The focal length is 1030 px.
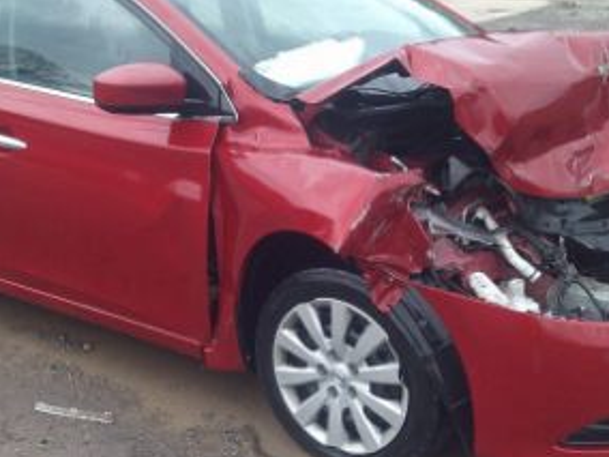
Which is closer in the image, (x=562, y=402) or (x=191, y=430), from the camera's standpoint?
(x=562, y=402)

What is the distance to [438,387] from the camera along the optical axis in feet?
9.90

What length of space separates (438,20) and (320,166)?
149 cm

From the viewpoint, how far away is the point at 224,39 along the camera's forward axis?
353 cm

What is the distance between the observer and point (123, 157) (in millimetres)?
3536

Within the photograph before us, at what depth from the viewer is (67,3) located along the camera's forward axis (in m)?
3.84

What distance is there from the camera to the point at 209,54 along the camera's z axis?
135 inches

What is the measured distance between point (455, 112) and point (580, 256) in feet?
1.89

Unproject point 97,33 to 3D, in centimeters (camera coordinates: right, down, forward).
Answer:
(-75, -71, 374)

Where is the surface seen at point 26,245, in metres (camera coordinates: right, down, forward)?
(-1.08, 0.07, 3.95)

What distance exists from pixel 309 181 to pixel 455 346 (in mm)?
649

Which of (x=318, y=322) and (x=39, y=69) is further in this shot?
(x=39, y=69)

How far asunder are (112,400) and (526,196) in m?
1.79

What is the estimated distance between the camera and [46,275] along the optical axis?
13.0ft

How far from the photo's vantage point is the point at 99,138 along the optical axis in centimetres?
360

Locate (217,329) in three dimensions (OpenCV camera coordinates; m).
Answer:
(-0.30, 0.35, 3.53)

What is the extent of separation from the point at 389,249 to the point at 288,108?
0.62 meters

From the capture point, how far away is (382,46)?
3890mm

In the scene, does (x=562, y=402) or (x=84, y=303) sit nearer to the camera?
(x=562, y=402)

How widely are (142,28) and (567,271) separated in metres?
1.66

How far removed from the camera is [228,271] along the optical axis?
134 inches
